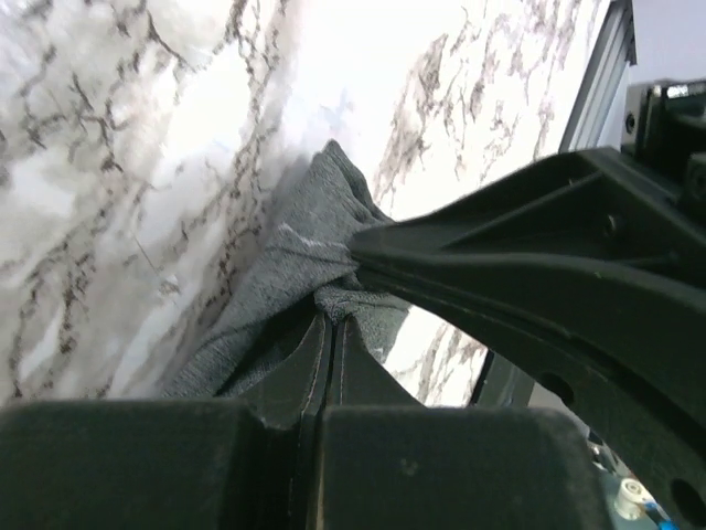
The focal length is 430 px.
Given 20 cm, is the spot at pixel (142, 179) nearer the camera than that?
yes
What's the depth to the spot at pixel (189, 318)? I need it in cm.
15.3 cm
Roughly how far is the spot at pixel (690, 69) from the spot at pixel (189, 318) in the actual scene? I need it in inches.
26.2 in
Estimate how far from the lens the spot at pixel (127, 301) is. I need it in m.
0.136 m
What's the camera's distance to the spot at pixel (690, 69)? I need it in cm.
53.4 cm
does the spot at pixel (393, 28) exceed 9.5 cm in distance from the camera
yes
